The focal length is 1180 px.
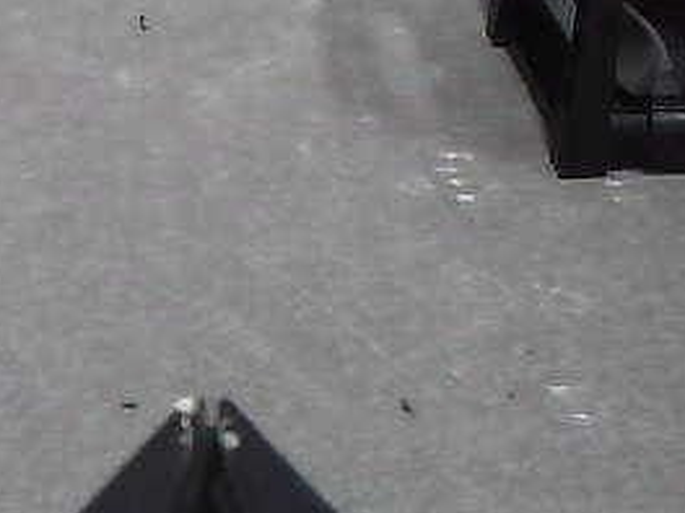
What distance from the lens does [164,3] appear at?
20.50 inches

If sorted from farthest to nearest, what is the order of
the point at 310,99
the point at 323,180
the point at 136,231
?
the point at 310,99
the point at 323,180
the point at 136,231

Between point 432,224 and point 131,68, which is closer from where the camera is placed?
point 432,224

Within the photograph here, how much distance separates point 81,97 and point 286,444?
0.662 feet

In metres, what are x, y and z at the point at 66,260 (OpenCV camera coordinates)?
(-0.085, 0.001, 0.355)

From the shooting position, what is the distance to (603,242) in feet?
1.235

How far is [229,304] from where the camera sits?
341mm

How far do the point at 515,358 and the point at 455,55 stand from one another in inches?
7.54

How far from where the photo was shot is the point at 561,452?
30.0 centimetres

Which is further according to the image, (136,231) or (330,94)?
(330,94)

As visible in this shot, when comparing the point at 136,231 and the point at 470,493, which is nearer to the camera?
the point at 470,493

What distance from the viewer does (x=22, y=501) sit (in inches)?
10.82

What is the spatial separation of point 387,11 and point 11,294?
9.68 inches

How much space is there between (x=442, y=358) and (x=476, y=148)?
4.64 inches

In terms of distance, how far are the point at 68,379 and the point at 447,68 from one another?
227mm

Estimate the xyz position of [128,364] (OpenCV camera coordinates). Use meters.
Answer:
(-0.058, 0.029, 0.317)

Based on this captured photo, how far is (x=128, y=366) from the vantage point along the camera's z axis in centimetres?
31.6

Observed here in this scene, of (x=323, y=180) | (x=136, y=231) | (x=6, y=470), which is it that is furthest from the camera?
(x=323, y=180)

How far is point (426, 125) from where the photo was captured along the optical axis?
43.4 centimetres

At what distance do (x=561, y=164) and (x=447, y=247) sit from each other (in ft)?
0.203

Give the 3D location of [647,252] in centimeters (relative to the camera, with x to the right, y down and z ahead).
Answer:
(9.2, -0.2, 37.2)

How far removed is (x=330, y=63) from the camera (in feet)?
1.559

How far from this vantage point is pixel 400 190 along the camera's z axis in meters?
0.397
